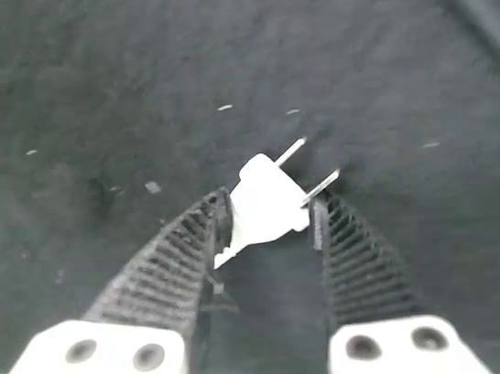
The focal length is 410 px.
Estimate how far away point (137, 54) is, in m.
0.12
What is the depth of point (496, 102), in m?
0.11
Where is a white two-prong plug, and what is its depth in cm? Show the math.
Position in the image: (269, 204)
Opposite edges: (250, 159), (284, 234)
Apparent size = √((284 − 250)² + (234 − 159)²) = 82 px
Actual size ≈ 2.4 cm
Depth = focal length × actual size ÷ apparent size = 410 × 2.4 ÷ 82 = 12.0 cm
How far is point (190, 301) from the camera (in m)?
0.09
